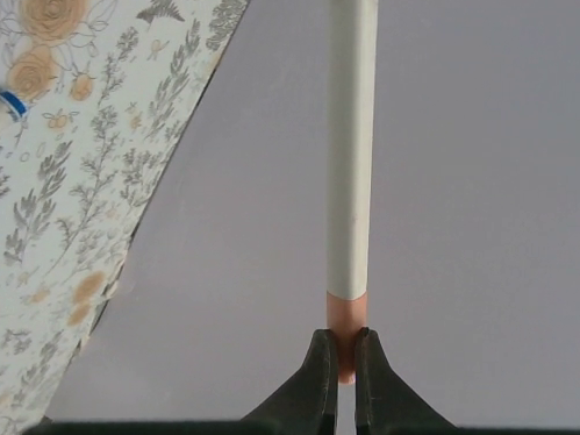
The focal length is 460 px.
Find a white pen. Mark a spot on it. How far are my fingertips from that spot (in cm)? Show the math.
Where the fingertips would meet: pixel (348, 332), depth ≈ 14.9 cm
White pen: pixel (352, 164), depth ≈ 12.0 cm
Forward = object depth - fingertip depth = 12.0 - 14.9 = -2.9 cm
Right of the fingertips ≈ 0.1 cm
Down from the fingertips ≈ -4.8 cm
Distance = √(forward² + right² + down²) = √((-2.9)² + 0.1² + (-4.8)²) = 5.6 cm
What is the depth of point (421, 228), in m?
0.46
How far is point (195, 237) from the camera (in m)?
0.51
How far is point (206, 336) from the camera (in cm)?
53.5
